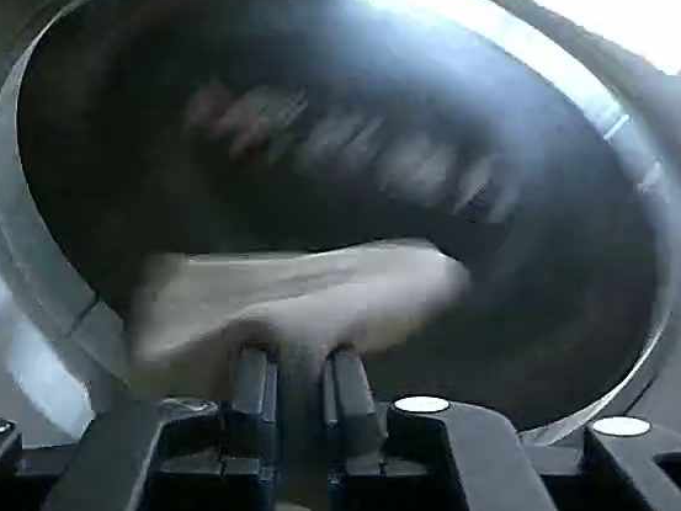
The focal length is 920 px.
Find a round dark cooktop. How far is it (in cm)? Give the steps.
Location: (202, 107)
Opposite edges: (23, 78), (661, 267)
Size in the image = √((661 - 23)² + (267 - 78)²) = 665 px
Actual size ≈ 23.1 cm
Depth = focal length × actual size / size in the image = 920 × 23.1 / 665 = 32.0 cm
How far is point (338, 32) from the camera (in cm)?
35.9
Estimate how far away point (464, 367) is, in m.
0.252
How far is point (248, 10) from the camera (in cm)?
35.6
